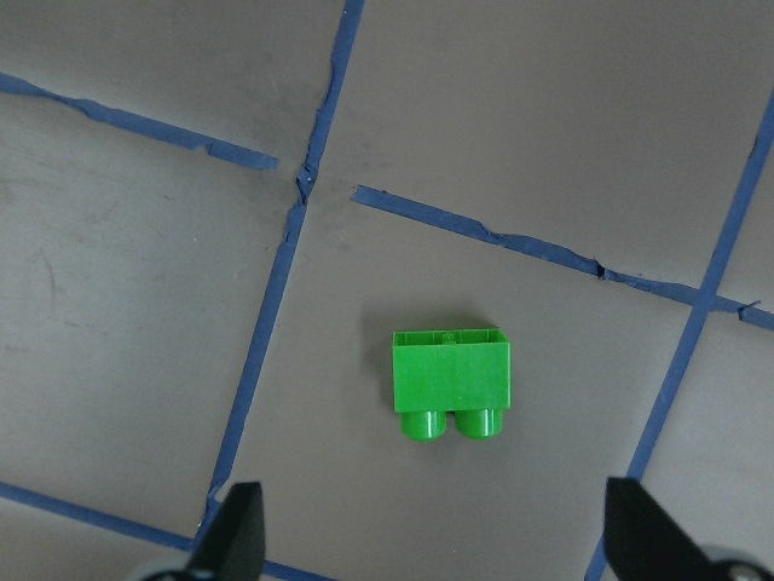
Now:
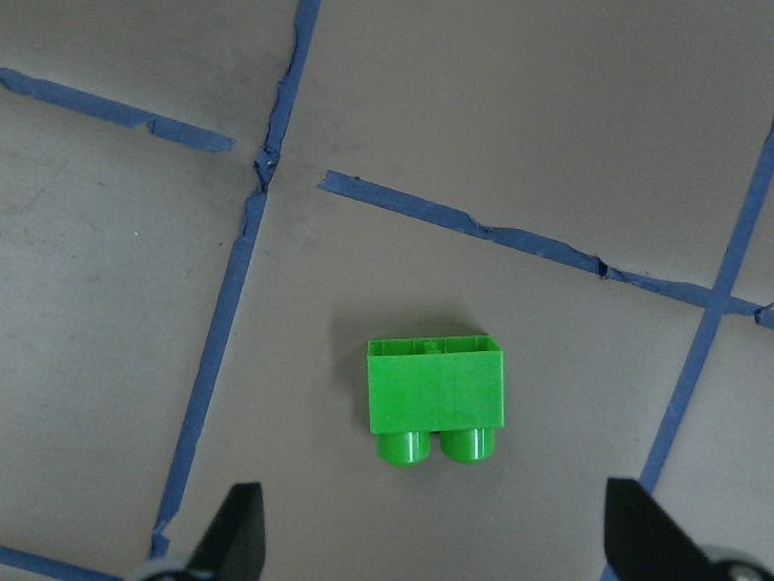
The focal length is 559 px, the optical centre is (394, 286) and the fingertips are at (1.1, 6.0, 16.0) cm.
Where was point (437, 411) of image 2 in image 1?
[452, 394]
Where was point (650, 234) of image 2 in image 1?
[643, 240]
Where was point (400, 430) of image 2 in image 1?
[420, 409]
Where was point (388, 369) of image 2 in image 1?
[410, 357]
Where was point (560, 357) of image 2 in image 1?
[562, 348]
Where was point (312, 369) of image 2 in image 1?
[344, 356]
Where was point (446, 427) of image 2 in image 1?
[460, 408]
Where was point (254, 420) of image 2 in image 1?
[294, 400]
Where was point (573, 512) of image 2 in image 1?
[573, 485]
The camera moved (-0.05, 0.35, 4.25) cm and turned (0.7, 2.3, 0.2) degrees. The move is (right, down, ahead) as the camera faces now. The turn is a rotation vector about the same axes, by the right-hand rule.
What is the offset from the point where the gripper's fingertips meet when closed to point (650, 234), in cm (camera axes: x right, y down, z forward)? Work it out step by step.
Same point in image 1: (643, 240)
Lens distortion: small
Without the rotation = (643, 240) rotated by (-0.7, -2.3, -0.2) degrees = (616, 247)
Disparity in x = 616 - 650 = -34 px
Pixels from centre = 616 - 394 = 222 px
Depth = (focal length · move right - pixels from centre · move ahead) / disparity = (559 · (-0.05) - 222 · 4.25) / (-34) = (-27.95 - 943.5) / (-34) = -971.45 / (-34) = 28.6 cm
Right of the camera = (x - centre x) · depth / focal length = (650 - 394) · 28.6 / 559 = 13.1 cm
Down from the camera = (y - centre y) · depth / focal length = (234 - 286) · 28.6 / 559 = -2.7 cm
From the fingertips = (right, down, depth) - fingertips = (13.1, -2.7, 28.6) - (1.1, 6.0, 16.0) = (12.0, -8.7, 12.6) cm
Between the fingers? no
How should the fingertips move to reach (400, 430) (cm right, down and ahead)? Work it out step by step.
Same point in image 1: (420, 409)
Lens distortion: small
Without the rotation = (420, 409) rotated by (-0.7, -2.3, -0.2) degrees = (398, 416)
Disparity in y = 416 - 430 = -14 px
Pixels from centre = 416 - 286 = 130 px
Depth = (focal length · move down - pixels from centre · move ahead) / disparity = (559 · 0.35 - 130 · 4.25) / (-14) = (195.65 - 552.5) / (-14) = -356.85 / (-14) = 25.5 cm
Right of the camera = (x - centre x) · depth / focal length = (400 - 394) · 25.5 / 559 = 0.3 cm
Down from the camera = (y - centre y) · depth / focal length = (430 - 286) · 25.5 / 559 = 6.6 cm
From the fingertips = (right, down, depth) - fingertips = (0.3, 6.6, 25.5) - (1.1, 6.0, 16.0) = (-0.8, 0.6, 9.5) cm
Between the fingers? no
